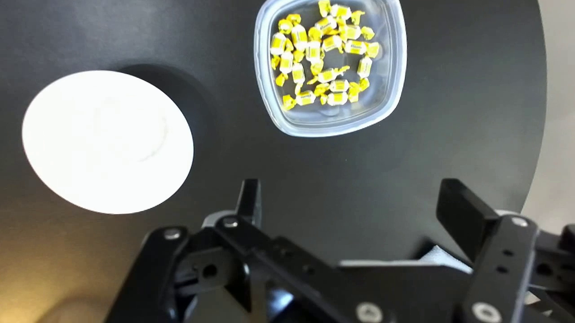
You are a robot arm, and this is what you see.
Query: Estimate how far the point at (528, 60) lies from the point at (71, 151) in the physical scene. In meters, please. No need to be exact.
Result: 0.63m.
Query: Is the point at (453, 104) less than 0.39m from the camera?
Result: No.
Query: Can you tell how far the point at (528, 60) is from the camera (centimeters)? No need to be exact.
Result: 49cm.
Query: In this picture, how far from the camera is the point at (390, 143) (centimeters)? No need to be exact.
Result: 50cm.
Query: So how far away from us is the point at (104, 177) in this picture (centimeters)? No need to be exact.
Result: 39cm.
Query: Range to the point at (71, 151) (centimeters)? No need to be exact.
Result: 37cm.
